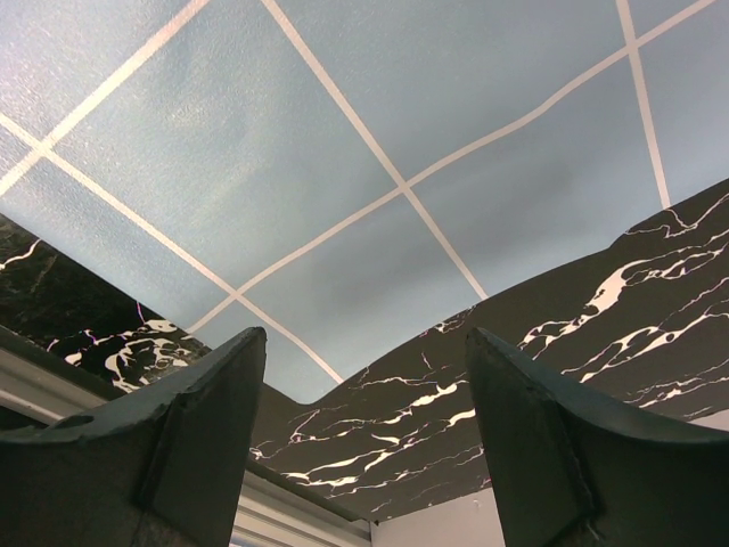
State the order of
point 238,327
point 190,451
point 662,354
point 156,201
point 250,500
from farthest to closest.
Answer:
1. point 250,500
2. point 662,354
3. point 238,327
4. point 156,201
5. point 190,451

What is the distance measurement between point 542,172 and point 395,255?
0.06 metres

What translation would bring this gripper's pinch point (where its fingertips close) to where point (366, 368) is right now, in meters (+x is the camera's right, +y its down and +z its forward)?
(0.000, 0.028, 0.085)

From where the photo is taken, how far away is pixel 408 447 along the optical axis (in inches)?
11.77

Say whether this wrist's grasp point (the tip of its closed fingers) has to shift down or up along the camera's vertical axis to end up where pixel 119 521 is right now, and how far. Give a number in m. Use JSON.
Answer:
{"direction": "down", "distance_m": 0.017}

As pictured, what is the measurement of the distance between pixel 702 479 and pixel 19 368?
11.02 inches

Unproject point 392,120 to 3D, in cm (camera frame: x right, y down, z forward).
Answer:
(0.8, -5.1, 14.5)

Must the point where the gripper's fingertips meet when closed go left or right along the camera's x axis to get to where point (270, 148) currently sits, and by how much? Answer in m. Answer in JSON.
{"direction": "left", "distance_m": 0.031}

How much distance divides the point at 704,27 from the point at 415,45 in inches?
3.51

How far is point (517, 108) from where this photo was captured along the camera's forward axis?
0.480 feet

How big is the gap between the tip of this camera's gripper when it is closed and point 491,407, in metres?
0.05

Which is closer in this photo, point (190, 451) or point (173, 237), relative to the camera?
point (190, 451)

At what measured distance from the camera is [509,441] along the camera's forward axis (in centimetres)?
10.4

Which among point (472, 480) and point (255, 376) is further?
point (472, 480)

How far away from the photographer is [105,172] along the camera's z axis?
0.481ft

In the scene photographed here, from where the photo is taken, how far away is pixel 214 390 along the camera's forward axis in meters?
0.10

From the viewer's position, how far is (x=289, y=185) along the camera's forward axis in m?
0.16

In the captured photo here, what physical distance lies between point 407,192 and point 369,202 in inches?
0.56

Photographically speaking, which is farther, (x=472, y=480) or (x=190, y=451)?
(x=472, y=480)

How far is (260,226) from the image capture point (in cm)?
16.7

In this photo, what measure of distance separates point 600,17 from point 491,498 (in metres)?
0.37

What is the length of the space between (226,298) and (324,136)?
8.4 cm

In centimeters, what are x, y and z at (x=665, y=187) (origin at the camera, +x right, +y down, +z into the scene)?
(11.7, -3.6, 17.4)

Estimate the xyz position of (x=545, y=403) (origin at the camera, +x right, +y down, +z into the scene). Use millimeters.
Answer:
(33, 24, 84)

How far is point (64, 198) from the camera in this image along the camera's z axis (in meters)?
0.15

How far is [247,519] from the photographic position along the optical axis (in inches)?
13.76

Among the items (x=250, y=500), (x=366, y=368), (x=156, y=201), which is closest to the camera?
(x=156, y=201)
